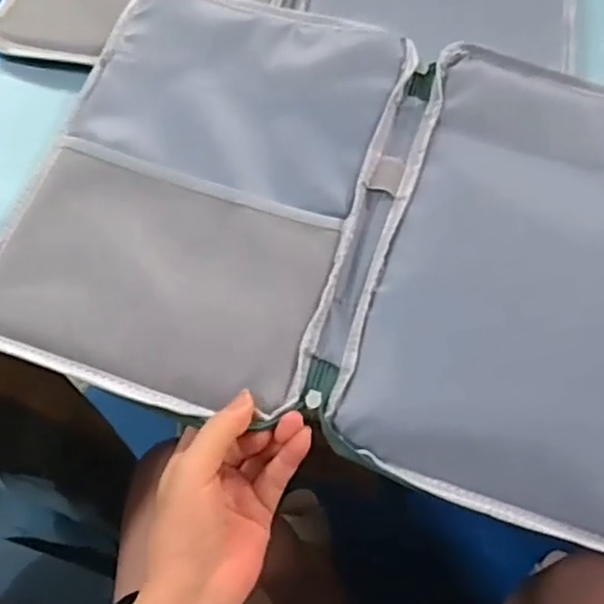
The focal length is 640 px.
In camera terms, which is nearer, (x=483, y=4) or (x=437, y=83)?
(x=437, y=83)

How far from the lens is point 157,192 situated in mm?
444

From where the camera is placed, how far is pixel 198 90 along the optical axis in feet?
1.532

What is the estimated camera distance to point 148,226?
0.438m

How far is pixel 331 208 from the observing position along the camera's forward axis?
1.416 ft

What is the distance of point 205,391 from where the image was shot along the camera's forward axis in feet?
1.327

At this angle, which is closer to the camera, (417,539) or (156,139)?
(156,139)

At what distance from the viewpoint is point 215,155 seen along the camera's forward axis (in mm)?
450

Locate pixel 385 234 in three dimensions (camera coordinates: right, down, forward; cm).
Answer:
(5.6, -4.4, 42.5)

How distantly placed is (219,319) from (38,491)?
28.3cm

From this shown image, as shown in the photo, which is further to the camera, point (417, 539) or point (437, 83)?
point (417, 539)

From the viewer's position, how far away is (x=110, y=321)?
42.1cm

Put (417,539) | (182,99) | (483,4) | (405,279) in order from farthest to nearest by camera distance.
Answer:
(417,539) → (483,4) → (182,99) → (405,279)

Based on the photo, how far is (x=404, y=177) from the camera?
437 millimetres

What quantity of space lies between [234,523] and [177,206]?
8.38 inches

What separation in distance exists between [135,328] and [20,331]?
70mm

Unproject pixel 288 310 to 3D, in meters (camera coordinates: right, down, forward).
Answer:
(-0.009, 0.006, 0.425)

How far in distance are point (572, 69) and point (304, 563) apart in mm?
771

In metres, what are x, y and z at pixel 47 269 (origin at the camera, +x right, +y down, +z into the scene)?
(-0.166, -0.021, 0.423)

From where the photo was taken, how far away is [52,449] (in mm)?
708

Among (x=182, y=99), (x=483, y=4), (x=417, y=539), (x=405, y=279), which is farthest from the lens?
(x=417, y=539)

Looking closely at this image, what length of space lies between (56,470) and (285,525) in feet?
1.363

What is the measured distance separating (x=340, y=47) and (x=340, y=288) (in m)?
0.180
